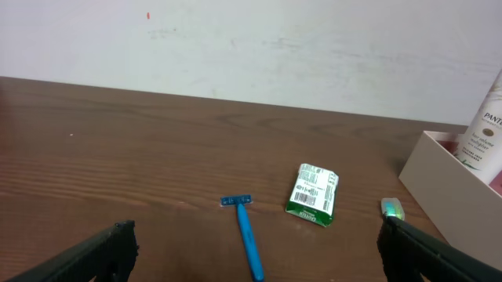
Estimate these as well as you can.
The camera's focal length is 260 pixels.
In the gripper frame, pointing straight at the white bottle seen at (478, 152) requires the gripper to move down.
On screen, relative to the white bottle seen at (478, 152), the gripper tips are lower.
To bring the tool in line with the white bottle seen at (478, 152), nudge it right.
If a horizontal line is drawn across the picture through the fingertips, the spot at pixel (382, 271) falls below it.
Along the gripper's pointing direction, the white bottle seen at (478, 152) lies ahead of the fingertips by 20 cm.
